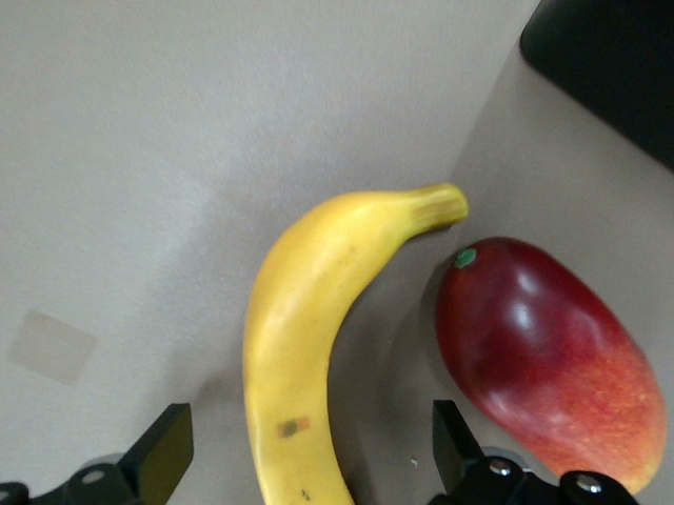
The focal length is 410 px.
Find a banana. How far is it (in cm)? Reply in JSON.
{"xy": [316, 347], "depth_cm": 14.6}
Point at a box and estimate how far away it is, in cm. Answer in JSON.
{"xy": [611, 63], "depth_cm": 15.6}
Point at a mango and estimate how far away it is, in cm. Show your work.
Pixel: (548, 352)
Opposite edges: (501, 427), (605, 306)
Size in the image = √((605 - 501)² + (427 - 306)²) = 160 px
Physical size ≈ 5.7 cm
Depth = focal length × physical size / size in the image = 410 × 5.7 / 160 = 14.6 cm
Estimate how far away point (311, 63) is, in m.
0.170
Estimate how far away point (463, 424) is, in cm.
12.9
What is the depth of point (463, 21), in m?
0.178
